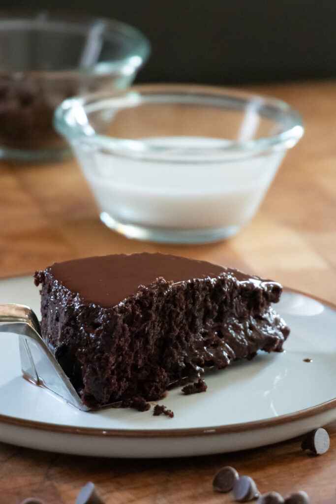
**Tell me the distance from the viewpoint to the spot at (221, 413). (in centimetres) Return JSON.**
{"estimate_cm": 41.9}

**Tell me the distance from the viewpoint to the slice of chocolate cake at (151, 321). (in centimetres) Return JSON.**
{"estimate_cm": 43.9}

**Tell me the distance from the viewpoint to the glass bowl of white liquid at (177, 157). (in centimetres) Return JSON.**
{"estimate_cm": 57.8}

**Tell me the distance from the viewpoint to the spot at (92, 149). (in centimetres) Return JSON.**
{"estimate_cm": 59.3}

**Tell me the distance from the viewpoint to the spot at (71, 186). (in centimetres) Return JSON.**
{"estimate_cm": 70.3}

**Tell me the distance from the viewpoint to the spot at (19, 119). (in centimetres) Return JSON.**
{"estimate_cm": 69.4}

